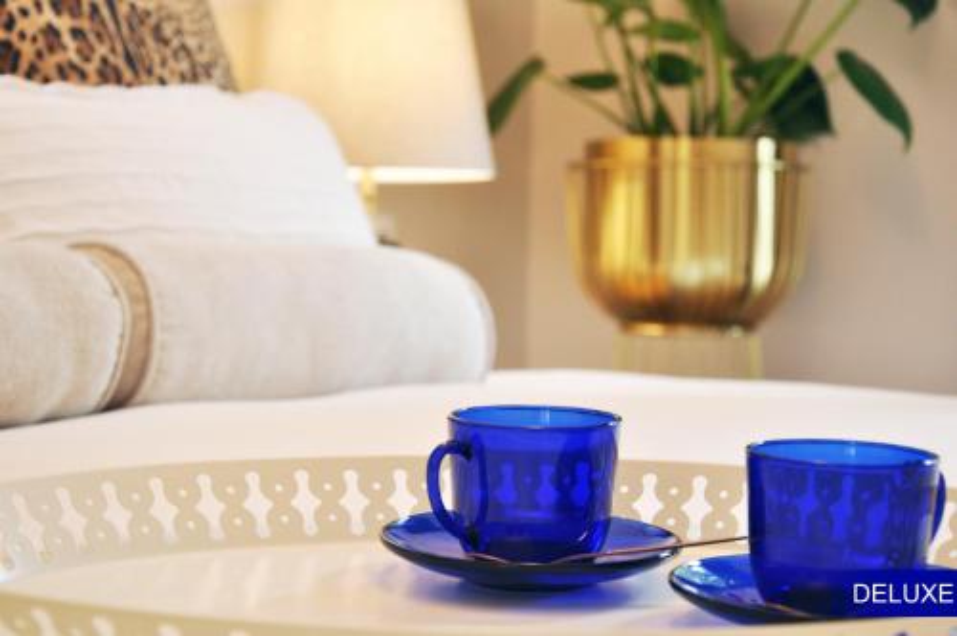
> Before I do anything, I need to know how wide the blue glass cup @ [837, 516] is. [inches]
Around 4 in.
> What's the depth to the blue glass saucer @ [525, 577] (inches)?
Around 40 in.
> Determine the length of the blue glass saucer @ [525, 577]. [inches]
Around 5 in.
